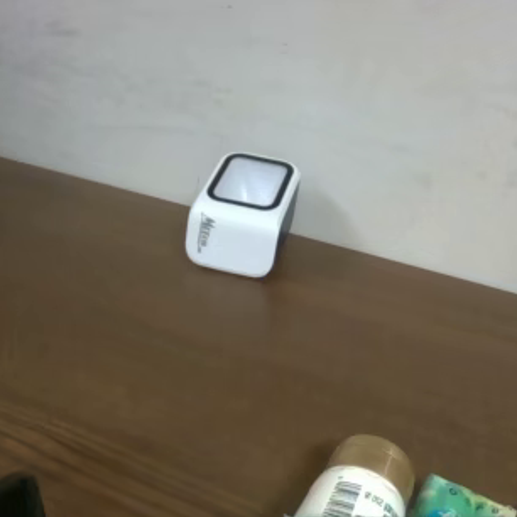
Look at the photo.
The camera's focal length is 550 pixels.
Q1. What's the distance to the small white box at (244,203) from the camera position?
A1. 54.0 centimeters, roughly.

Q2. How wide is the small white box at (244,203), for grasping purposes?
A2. Approximately 9.6 centimeters.

